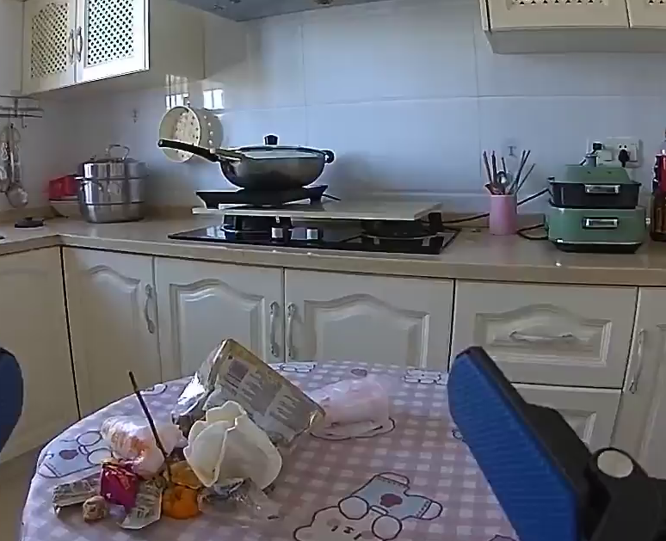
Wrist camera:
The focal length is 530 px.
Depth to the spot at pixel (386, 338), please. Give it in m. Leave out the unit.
1.194
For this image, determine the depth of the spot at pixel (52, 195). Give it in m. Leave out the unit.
2.010
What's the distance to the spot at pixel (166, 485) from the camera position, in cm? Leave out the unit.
44.8
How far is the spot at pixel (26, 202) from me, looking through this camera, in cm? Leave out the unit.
194.4
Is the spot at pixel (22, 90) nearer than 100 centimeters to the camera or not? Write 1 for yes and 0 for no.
0
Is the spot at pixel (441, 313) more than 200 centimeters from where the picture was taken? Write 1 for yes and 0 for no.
0
